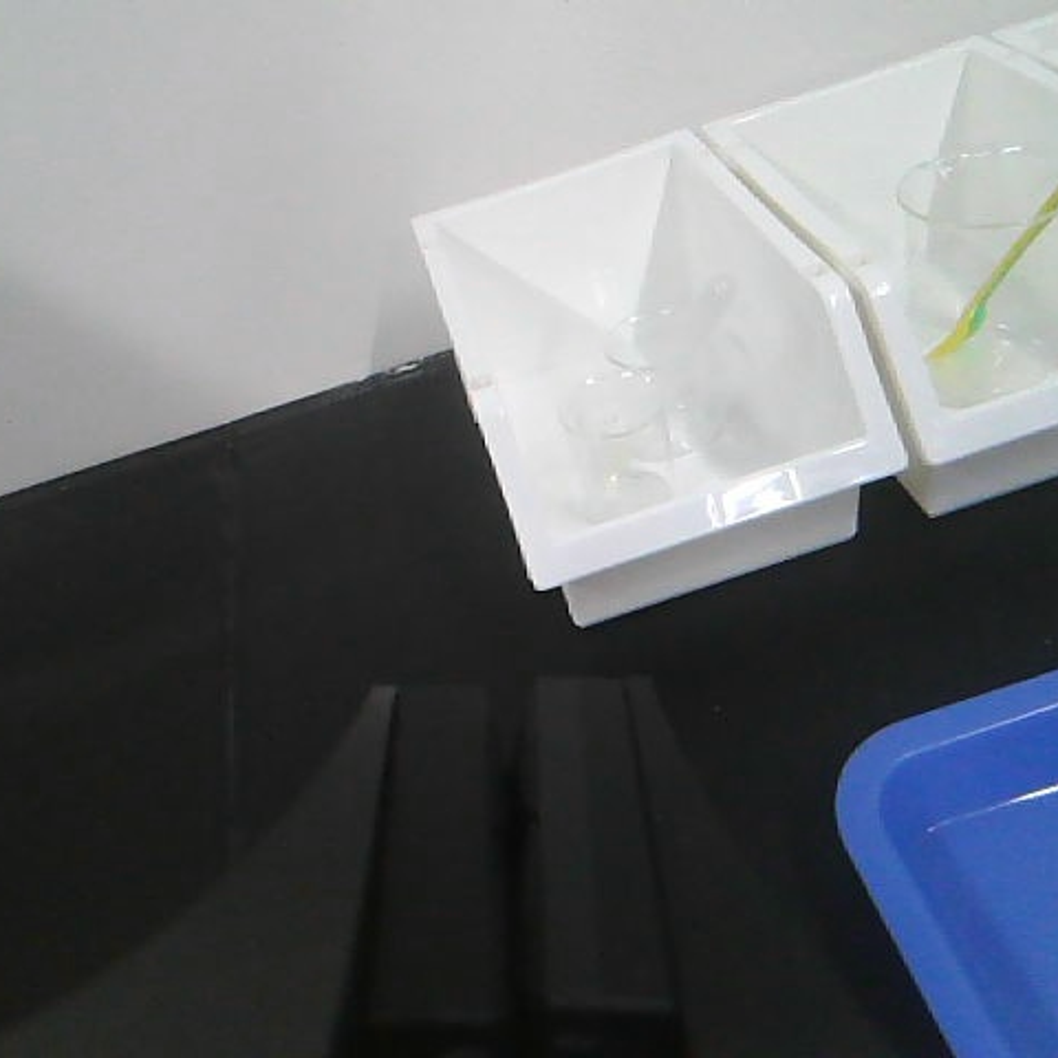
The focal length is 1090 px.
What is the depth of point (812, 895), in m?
0.364
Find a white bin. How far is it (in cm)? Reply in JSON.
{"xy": [541, 265], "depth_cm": 59.8}
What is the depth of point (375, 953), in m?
0.076
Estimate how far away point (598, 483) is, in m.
0.532
